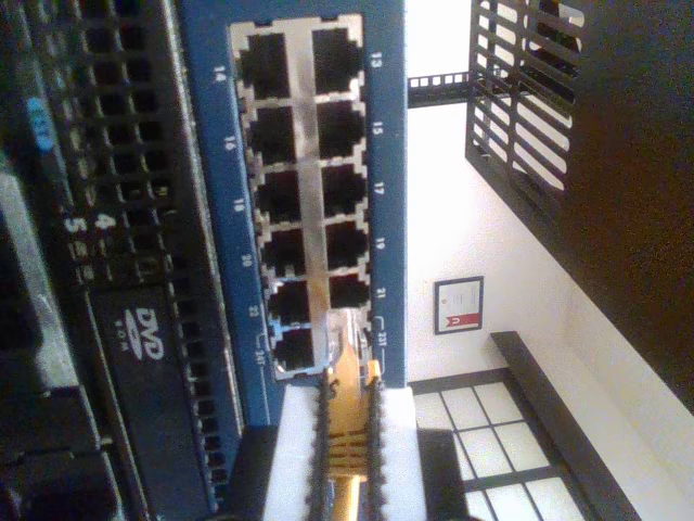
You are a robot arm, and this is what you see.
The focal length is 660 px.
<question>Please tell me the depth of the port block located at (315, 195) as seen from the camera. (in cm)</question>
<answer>14.9 centimetres or so.</answer>
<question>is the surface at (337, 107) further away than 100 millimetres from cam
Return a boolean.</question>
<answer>true</answer>
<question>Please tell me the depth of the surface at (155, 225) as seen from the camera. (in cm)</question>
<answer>Depth: 13.3 centimetres.</answer>
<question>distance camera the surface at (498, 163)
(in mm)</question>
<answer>Maybe 546 millimetres.</answer>
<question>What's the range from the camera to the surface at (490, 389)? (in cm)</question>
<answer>Looks like 463.0 centimetres.</answer>
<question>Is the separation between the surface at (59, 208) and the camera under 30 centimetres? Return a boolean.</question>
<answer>true</answer>
